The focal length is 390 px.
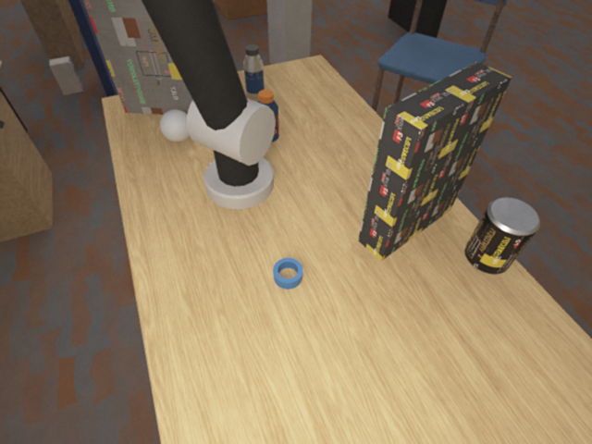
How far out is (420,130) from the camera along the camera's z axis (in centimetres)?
44.8

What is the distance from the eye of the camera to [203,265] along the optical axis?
25.21 inches

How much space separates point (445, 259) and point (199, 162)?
1.679 ft

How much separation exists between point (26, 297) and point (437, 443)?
1664 millimetres

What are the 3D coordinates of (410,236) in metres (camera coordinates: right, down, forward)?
(0.195, 0.024, 0.664)

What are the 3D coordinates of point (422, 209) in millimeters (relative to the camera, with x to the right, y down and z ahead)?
(201, -20, 619)

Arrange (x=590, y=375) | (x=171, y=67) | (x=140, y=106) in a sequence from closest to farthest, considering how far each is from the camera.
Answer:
(x=590, y=375) < (x=171, y=67) < (x=140, y=106)

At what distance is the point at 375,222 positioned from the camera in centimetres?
60.7

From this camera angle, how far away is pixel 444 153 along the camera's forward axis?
534 millimetres

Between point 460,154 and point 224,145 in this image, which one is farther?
point 224,145

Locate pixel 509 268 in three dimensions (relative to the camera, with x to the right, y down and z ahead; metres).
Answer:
(0.351, 0.077, 0.640)

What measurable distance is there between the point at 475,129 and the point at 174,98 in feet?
2.099

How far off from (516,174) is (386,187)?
1.851 meters

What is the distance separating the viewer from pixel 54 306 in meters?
1.537

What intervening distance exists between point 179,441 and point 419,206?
1.510ft

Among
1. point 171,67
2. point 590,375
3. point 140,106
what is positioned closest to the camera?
point 590,375

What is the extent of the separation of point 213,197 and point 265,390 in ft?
1.164

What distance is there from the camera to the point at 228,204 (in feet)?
2.330

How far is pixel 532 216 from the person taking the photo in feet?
1.861

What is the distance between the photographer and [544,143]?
2.231 meters

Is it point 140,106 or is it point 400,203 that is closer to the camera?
point 400,203

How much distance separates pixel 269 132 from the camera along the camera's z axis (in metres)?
0.664
